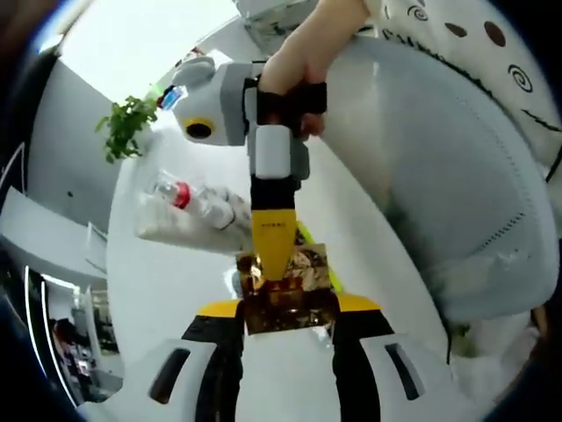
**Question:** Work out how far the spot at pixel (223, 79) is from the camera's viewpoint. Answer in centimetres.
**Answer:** 10.7

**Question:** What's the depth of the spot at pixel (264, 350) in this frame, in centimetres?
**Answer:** 22.3

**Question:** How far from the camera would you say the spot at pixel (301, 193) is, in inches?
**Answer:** 11.1

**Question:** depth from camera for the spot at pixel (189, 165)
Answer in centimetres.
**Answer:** 45.4

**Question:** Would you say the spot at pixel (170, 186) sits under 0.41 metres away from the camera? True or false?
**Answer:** True

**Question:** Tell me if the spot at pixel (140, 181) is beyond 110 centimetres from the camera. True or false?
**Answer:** False

